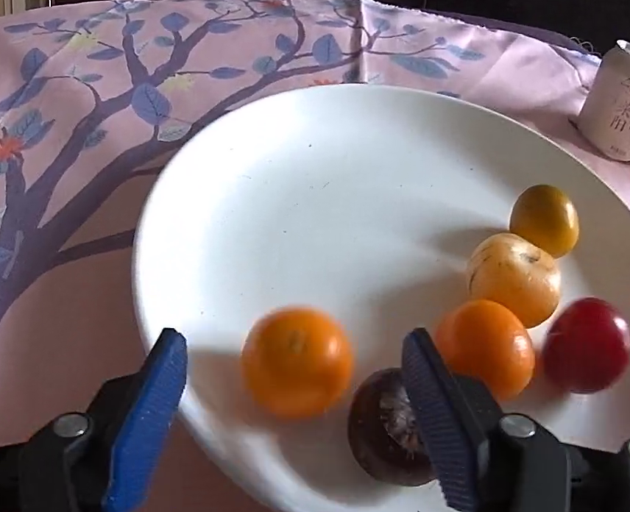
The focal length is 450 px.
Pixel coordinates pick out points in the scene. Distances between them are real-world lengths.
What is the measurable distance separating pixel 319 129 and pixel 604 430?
0.211m

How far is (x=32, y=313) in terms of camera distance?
0.550 feet

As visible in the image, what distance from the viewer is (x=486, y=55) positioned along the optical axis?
0.404m

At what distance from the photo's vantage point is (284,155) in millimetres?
234

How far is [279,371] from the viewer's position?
13.3cm

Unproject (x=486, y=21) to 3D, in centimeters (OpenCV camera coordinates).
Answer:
(22.8, -30.0, 50.3)

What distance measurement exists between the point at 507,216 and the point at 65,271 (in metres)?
0.232

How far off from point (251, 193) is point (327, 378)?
0.110 meters

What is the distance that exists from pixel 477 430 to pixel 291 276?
0.413 ft

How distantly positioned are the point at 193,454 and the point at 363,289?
0.322 feet

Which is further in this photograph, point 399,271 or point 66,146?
point 66,146

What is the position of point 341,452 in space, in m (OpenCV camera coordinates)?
(0.009, 0.065, 0.140)

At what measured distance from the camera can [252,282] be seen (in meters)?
0.188

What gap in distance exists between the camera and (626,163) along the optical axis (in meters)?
0.317

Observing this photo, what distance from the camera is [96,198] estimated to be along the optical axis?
0.214m

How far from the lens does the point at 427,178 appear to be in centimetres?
25.1

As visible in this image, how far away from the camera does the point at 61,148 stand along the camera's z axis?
0.777 ft

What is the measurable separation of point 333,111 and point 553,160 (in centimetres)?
14.0

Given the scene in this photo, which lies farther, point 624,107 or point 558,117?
point 558,117

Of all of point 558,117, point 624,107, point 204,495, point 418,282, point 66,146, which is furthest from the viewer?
point 558,117

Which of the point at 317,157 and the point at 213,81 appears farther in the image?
the point at 213,81

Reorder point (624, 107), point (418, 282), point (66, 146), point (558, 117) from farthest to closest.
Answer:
point (558, 117)
point (624, 107)
point (66, 146)
point (418, 282)

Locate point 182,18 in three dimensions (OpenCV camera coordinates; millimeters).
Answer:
(-121, -218, 364)
